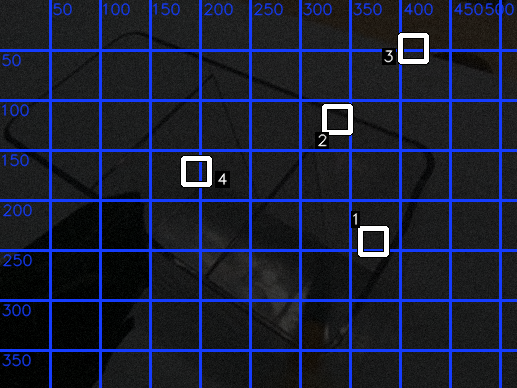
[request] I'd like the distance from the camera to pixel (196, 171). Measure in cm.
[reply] 17.0 centimetres
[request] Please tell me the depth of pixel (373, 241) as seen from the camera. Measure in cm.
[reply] 18.6 centimetres
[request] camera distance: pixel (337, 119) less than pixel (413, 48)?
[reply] Yes
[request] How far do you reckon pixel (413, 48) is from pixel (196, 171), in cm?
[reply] 22.4 centimetres
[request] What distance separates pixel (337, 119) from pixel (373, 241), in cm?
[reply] 8.1 centimetres
